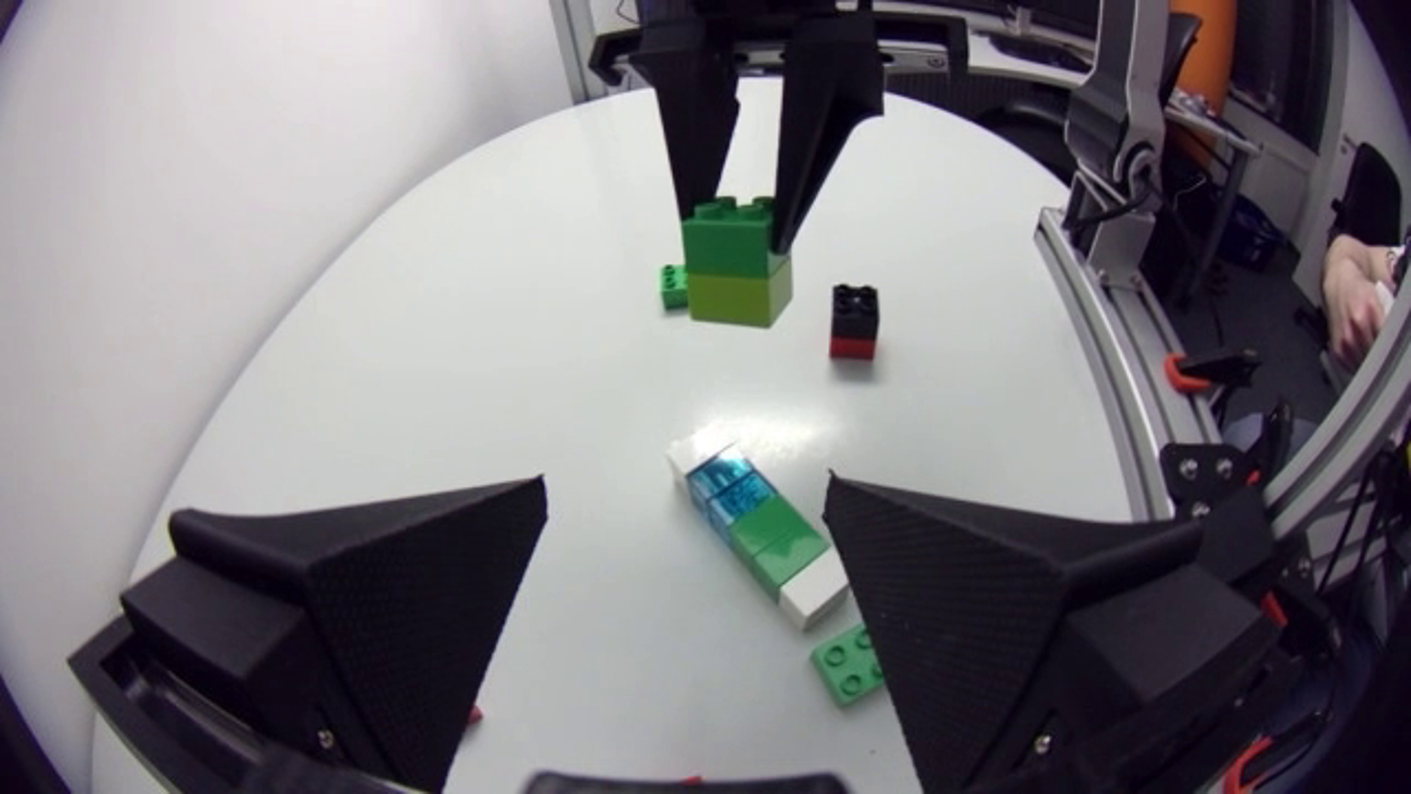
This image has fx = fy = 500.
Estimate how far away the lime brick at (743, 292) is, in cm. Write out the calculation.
Physical span ≈ 3.7 cm
Edge pixels: (688, 292), (790, 292)
Span in pixels = 790 − 688 = 102 px
Depth = focal length × physical span / span in pixels = 500 × 3.7 / 102 = 18.1 cm
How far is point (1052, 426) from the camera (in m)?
0.261
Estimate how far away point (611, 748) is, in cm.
18.4
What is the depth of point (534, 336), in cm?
39.6
